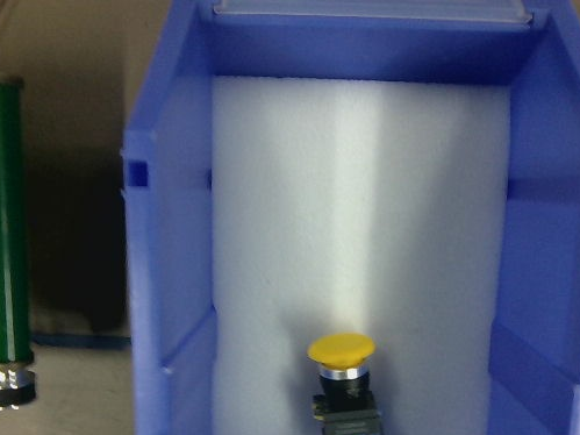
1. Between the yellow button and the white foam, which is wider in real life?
white foam
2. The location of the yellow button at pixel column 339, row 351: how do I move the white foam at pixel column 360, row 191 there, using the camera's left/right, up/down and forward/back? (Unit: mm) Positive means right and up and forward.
[-13, -100, -2]
